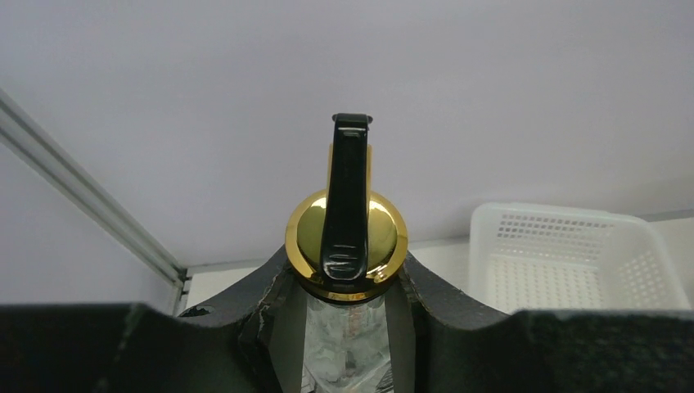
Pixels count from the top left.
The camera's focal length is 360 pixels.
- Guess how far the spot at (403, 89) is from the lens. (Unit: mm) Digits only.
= 424
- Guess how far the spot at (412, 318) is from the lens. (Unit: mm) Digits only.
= 78
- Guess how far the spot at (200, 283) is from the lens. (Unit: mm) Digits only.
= 684
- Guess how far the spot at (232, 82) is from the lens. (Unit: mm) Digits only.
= 404
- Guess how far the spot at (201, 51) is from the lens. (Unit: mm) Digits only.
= 375
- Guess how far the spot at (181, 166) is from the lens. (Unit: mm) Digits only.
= 501
